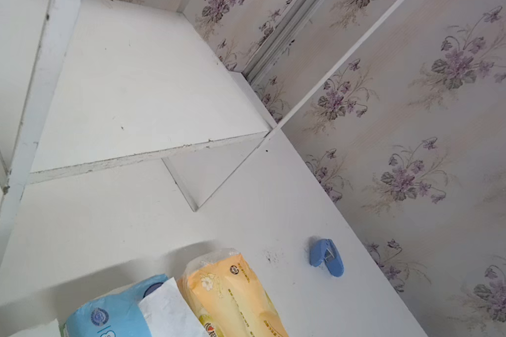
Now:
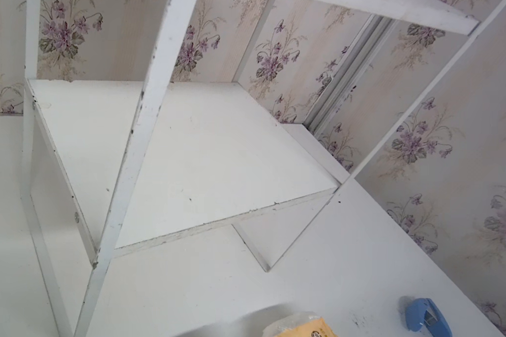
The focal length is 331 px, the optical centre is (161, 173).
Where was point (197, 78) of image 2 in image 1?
[140, 4]
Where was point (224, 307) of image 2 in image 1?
[151, 243]
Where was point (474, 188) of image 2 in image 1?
[378, 147]
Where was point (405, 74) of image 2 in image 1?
[339, 33]
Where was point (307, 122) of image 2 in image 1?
[245, 71]
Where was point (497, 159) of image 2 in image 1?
[400, 122]
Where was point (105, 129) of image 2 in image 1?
[26, 38]
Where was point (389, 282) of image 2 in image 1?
[300, 225]
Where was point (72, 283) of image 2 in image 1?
out of view
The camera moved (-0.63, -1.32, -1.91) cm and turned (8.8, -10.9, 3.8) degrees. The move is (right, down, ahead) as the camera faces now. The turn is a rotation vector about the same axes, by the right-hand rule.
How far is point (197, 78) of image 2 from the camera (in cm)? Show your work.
In image 1: (140, 4)
Lens distortion: small, but non-square pixels can throw off triangulation
Depth by eye ≈ 67.1 cm
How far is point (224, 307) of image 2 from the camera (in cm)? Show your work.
In image 1: (151, 243)
Lens distortion: small, but non-square pixels can throw off triangulation
Depth by eye ≈ 40.7 cm
